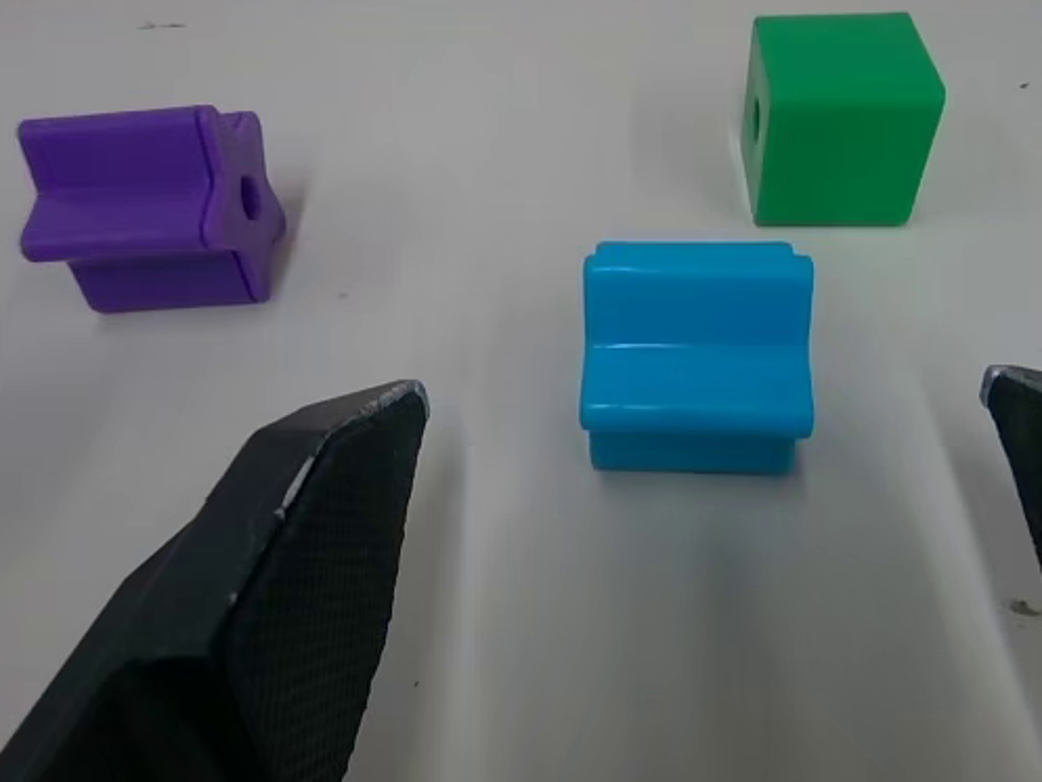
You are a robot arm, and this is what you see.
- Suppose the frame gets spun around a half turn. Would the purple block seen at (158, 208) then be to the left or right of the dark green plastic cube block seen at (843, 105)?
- right
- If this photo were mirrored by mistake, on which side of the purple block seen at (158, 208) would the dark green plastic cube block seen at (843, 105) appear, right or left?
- left
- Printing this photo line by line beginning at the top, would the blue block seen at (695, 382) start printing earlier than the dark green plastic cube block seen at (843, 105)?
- no
